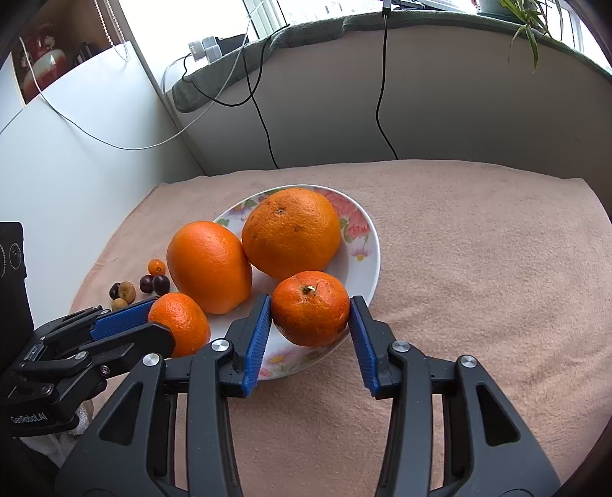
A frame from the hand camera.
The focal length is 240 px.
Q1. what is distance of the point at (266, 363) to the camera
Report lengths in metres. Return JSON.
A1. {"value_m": 0.130}

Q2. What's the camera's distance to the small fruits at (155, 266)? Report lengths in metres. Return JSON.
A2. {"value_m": 0.249}

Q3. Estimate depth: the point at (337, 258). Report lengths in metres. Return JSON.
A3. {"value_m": 0.179}

